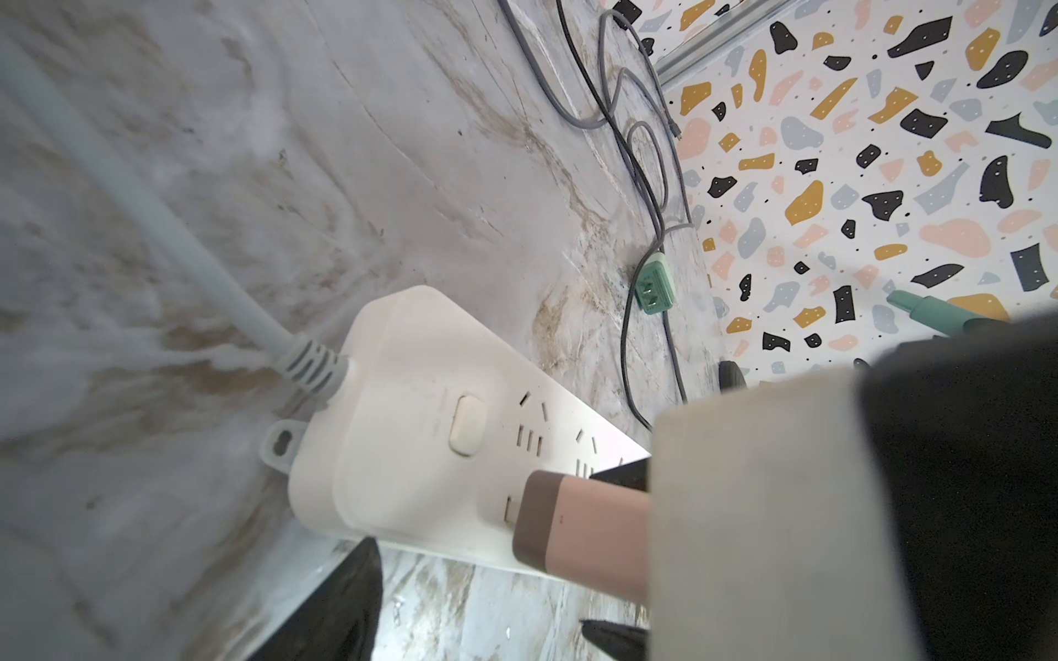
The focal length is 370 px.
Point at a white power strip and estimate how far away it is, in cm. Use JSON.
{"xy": [383, 480], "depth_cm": 9.3}
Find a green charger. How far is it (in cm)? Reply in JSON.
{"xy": [656, 292], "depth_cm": 32.6}
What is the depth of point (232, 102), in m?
0.11
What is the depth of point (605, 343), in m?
0.27
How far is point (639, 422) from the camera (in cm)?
29.1
